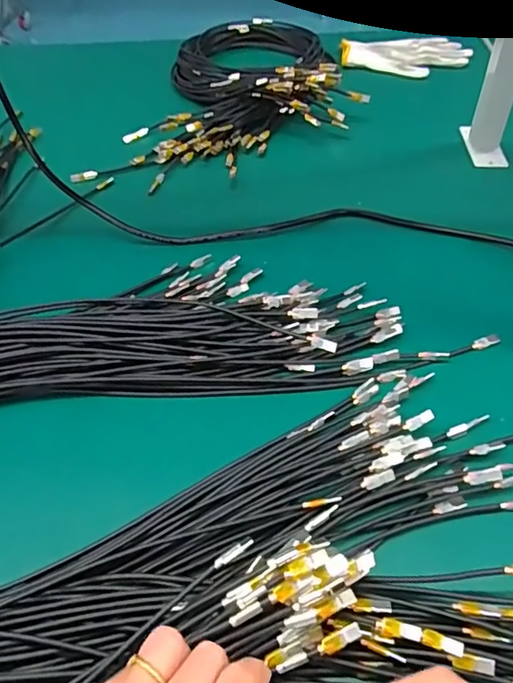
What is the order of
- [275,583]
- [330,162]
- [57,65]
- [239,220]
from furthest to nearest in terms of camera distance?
[57,65]
[330,162]
[239,220]
[275,583]

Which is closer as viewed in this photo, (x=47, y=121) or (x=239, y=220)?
(x=239, y=220)

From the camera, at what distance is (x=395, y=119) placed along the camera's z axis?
2.380ft

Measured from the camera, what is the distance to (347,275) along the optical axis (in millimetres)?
534

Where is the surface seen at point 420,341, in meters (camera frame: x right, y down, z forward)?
(0.138, 0.000, 0.458)

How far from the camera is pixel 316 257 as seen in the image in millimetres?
549

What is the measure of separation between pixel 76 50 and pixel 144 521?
30.08 inches

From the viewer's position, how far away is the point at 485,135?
66.4cm

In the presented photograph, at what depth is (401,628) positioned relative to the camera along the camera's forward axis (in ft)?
0.97

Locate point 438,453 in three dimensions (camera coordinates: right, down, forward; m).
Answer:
(0.126, 0.078, 0.379)

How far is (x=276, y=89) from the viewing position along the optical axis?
72.0 cm

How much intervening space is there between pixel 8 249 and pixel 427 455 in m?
0.46

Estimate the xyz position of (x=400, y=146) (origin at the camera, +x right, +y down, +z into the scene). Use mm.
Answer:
(183, -248, 693)

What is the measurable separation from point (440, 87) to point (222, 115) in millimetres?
329

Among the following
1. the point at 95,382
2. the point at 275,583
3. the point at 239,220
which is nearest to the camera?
the point at 275,583

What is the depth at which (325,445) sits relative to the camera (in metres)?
0.39

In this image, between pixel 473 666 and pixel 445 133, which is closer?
pixel 473 666

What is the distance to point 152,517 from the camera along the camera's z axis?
0.36 m

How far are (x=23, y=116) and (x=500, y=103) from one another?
0.66 metres

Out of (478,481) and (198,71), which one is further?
(198,71)

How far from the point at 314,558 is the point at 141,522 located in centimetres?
13.4

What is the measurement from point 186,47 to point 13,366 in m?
0.68

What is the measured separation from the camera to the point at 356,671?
0.30 metres
